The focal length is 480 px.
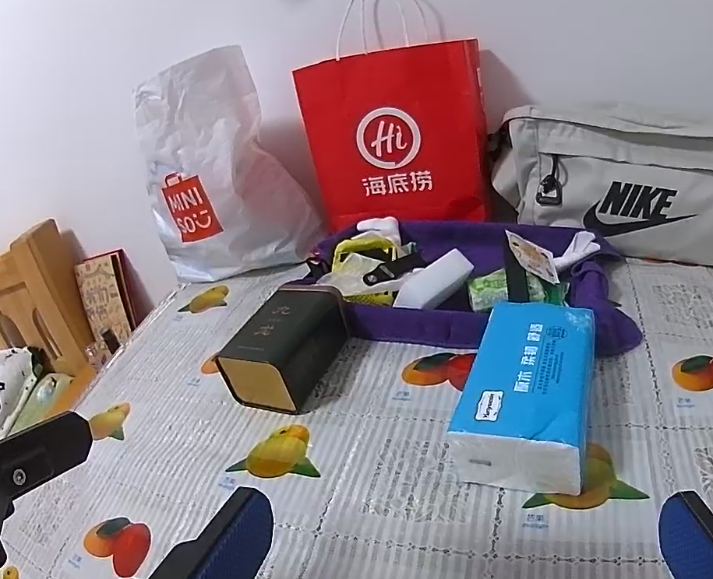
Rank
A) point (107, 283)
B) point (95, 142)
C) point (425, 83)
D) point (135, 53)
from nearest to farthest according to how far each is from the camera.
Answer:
point (425, 83) → point (135, 53) → point (95, 142) → point (107, 283)

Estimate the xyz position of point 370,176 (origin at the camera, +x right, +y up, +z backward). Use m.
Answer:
(0.015, 0.154, -0.645)

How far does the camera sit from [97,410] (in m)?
0.516

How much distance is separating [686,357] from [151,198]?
73.6 cm

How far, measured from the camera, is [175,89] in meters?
0.551

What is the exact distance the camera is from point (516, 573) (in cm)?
24.3

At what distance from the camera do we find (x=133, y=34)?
73.9 centimetres

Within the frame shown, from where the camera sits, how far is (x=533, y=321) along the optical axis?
36.4 cm

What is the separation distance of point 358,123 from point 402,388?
36.3cm

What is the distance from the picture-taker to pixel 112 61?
775 millimetres

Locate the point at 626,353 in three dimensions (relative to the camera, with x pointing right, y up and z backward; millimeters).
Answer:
(243, -54, -383)

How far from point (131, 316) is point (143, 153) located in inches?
19.90

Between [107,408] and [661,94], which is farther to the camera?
[661,94]

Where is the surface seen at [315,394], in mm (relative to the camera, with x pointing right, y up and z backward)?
(-40, -97, -445)

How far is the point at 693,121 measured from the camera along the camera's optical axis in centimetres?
46.9

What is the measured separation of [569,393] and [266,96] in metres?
0.666

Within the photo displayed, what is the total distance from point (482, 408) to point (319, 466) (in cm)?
14.7

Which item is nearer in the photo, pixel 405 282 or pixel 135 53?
pixel 405 282

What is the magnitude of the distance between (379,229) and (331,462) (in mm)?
359

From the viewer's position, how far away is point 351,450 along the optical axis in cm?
37.3

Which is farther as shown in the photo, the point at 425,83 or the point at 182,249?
the point at 182,249

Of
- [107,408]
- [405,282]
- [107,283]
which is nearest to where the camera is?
[405,282]

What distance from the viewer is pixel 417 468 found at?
339 millimetres
